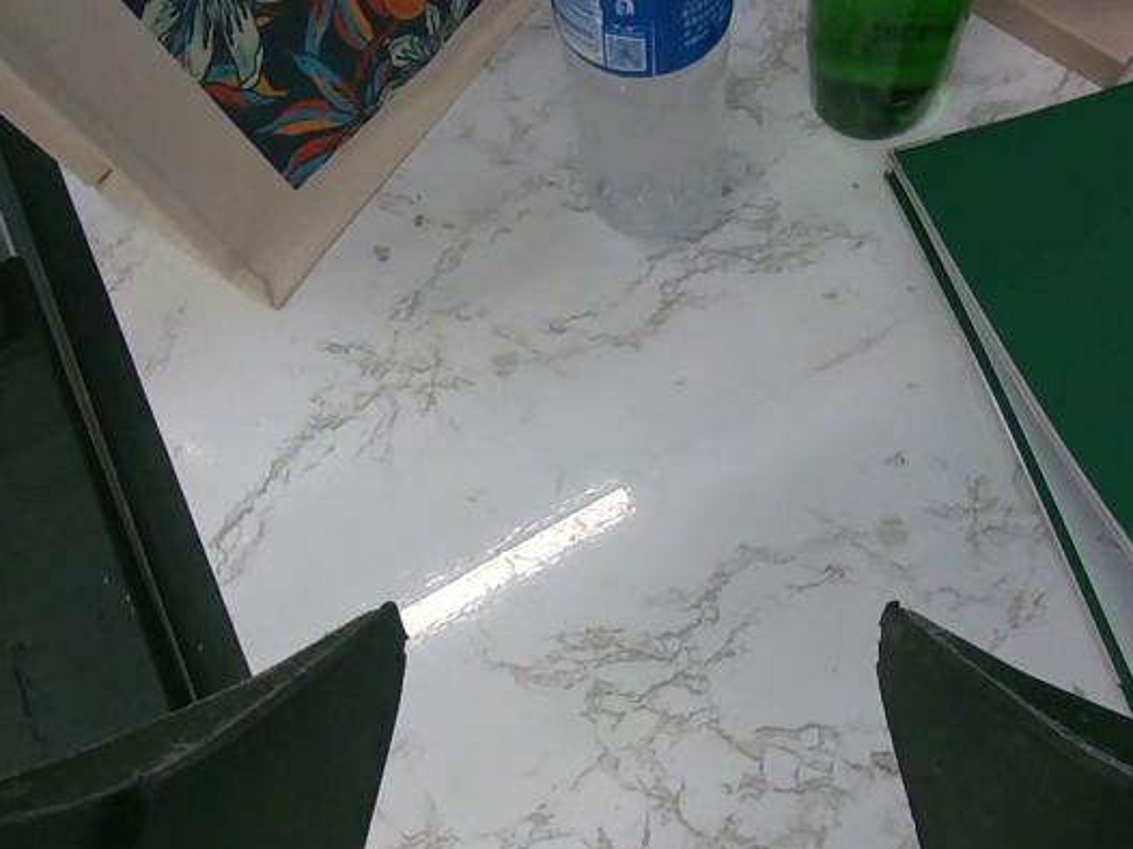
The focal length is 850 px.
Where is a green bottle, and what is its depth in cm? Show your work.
Position in the image: (879, 52)
Edges: (810, 70), (944, 70)
Apparent span = 944 - 810 = 134 px
Physical span: about 5.8 cm
Distance = focal length * physical span / apparent span = 850 * 5.8 / 134 = 36.8 cm
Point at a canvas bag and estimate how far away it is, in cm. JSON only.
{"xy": [248, 138], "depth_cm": 38.0}
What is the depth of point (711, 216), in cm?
40.4
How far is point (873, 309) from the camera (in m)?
0.386
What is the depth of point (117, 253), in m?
0.446
